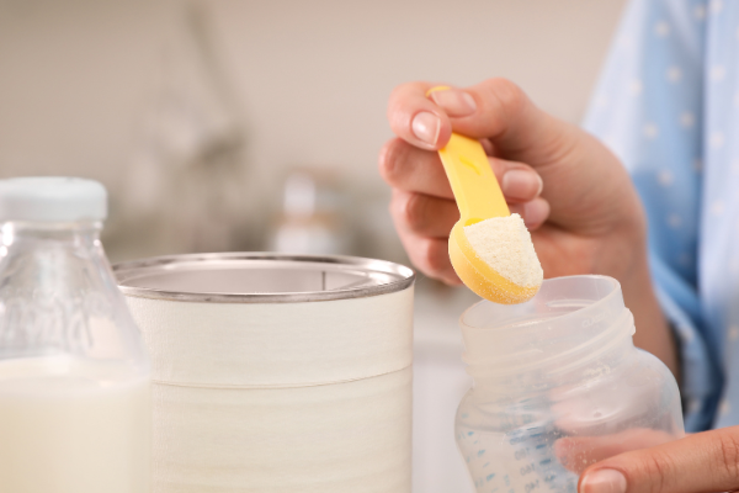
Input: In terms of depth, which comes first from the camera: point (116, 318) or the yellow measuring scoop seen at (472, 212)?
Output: Depth-wise, of point (116, 318) and the yellow measuring scoop seen at (472, 212), the nearer is point (116, 318).
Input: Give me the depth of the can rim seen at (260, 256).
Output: The depth of the can rim seen at (260, 256) is 36.3 cm.
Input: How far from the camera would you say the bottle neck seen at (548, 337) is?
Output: The bottle neck seen at (548, 337) lies at roughly 33.2 cm from the camera.
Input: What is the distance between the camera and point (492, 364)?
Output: Seen from the camera, point (492, 364) lies at a depth of 33.5 cm.
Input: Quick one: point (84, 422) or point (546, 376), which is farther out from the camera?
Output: Comparing point (84, 422) and point (546, 376), the more distant object is point (546, 376).
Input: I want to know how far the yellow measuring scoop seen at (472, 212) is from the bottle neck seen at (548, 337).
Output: The distance of the yellow measuring scoop seen at (472, 212) from the bottle neck seen at (548, 337) is about 5.0 cm.
